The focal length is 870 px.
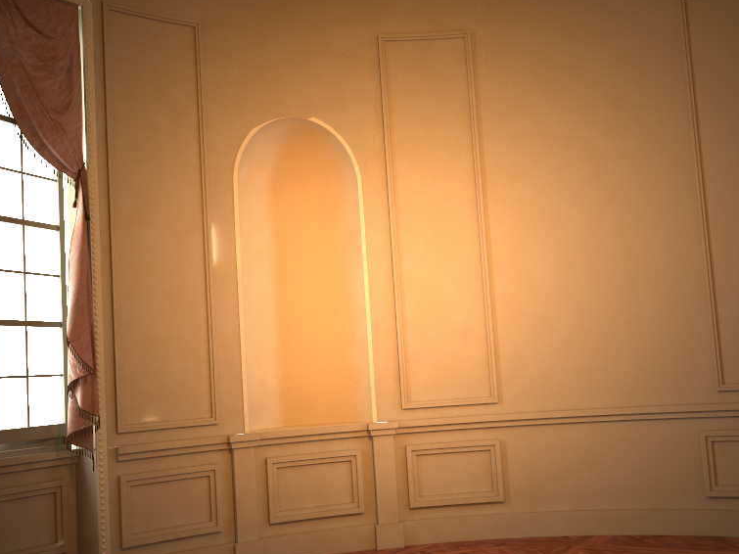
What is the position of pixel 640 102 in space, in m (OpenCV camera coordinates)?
(1.96, -1.26, 6.24)

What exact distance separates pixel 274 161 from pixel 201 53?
987mm

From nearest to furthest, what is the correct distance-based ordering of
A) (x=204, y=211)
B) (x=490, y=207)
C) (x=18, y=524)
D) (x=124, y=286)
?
(x=18, y=524) → (x=124, y=286) → (x=204, y=211) → (x=490, y=207)

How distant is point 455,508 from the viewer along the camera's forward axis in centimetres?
625

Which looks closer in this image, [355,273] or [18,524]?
[18,524]

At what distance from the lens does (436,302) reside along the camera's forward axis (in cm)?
641

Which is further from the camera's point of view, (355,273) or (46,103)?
(355,273)

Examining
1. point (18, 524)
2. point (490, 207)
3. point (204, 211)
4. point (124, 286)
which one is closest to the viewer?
point (18, 524)

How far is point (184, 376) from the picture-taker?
5799mm

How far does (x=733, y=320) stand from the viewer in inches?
230

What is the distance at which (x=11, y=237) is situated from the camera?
17.3 ft

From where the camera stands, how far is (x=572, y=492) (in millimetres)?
6171

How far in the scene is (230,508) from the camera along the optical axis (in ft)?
19.2

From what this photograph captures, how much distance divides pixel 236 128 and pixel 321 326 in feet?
5.28

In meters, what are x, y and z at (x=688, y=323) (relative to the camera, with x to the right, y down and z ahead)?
(2.22, 0.32, 5.98)

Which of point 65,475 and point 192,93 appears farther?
point 192,93

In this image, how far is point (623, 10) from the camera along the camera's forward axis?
6.35 metres

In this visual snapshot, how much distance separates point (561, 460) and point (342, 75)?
3260 mm

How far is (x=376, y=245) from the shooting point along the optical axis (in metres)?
6.43

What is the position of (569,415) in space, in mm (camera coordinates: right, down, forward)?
(1433, 994, 6181)

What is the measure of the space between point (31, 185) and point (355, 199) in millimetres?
2254

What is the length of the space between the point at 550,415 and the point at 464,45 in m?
2.85

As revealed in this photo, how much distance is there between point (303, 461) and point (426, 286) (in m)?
1.55
